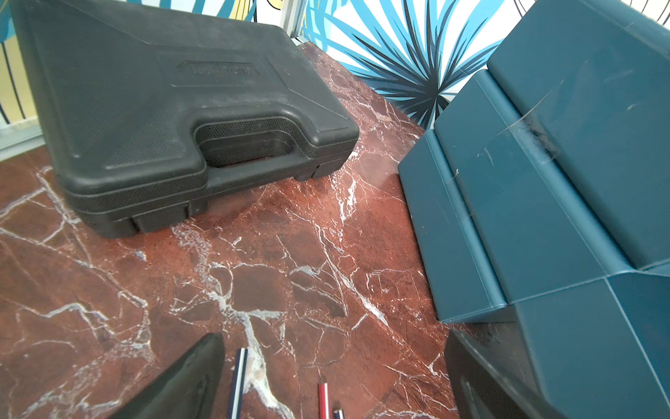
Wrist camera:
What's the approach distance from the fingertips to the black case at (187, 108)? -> About 12.3 cm.
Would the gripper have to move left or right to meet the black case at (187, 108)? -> Should be left.
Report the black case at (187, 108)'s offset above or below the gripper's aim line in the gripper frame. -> Move the gripper 7.2 cm up.
